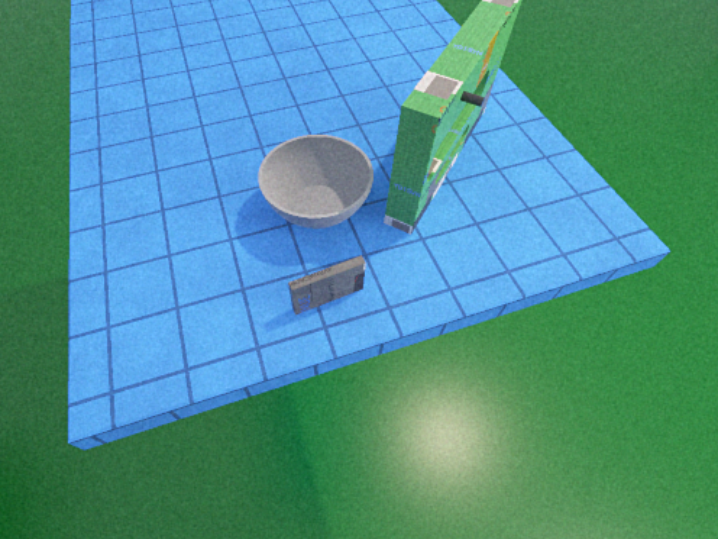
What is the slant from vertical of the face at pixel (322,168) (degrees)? 35
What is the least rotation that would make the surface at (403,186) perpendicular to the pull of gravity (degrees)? 90
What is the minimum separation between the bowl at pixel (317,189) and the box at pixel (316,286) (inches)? 1.7
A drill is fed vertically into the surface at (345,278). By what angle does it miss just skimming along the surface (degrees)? 1
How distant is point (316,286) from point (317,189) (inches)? 5.4
